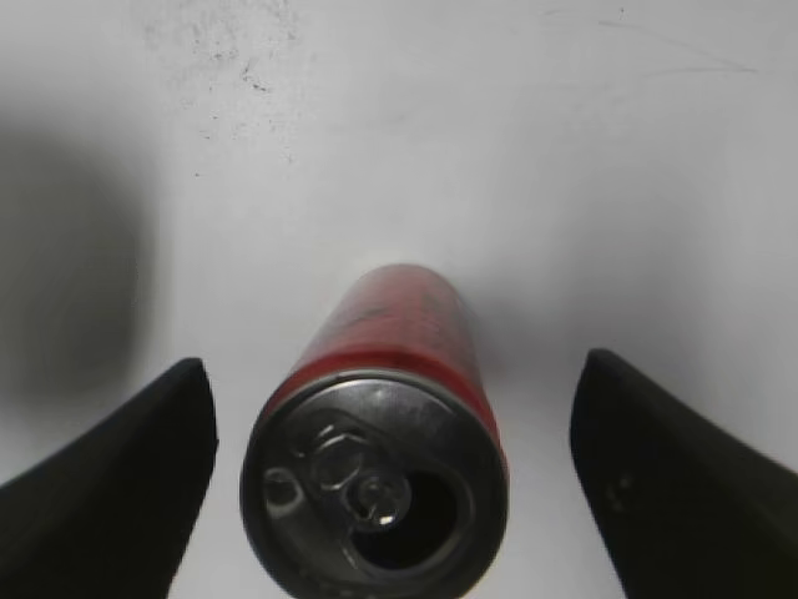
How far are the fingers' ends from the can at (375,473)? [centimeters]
About 1.5 centimeters straight-line.
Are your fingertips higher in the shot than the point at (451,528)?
Yes.
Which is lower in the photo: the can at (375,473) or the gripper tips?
The can at (375,473) is lower in the photo.
